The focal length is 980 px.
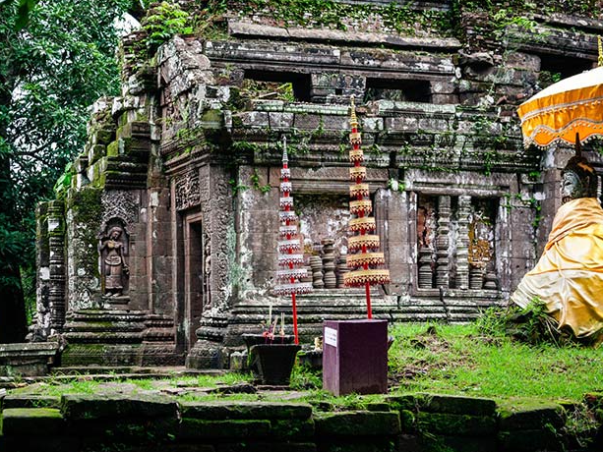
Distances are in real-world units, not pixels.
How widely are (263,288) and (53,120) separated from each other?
31.5ft

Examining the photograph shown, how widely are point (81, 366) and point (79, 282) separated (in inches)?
58.4

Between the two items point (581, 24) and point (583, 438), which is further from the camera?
point (581, 24)

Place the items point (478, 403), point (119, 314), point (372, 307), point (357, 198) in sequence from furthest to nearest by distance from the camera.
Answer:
1. point (119, 314)
2. point (372, 307)
3. point (357, 198)
4. point (478, 403)

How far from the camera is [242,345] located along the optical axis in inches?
481

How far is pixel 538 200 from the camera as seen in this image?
45.3ft

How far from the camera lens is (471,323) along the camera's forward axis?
11729mm

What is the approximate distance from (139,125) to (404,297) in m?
5.16

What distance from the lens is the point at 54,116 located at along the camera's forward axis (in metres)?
20.1

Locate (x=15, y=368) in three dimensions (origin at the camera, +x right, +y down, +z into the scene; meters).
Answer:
(-4.06, 2.03, 13.78)

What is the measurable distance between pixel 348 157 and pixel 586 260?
3516 mm

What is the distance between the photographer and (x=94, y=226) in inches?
602

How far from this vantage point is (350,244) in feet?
33.6

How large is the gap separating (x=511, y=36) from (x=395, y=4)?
83.2 inches

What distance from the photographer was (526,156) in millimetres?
13793

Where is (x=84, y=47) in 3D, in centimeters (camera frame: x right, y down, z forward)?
(-454, -373, 2034)

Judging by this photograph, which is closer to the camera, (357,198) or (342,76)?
(357,198)

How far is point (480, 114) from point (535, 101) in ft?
6.94

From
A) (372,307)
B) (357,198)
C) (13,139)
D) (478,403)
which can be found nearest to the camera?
(478,403)

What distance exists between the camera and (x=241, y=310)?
12.4 meters

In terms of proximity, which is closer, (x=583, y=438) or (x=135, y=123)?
(x=583, y=438)

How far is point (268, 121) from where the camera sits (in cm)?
1273

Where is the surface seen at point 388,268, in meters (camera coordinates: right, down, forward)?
(1.13, 0.56, 12.85)
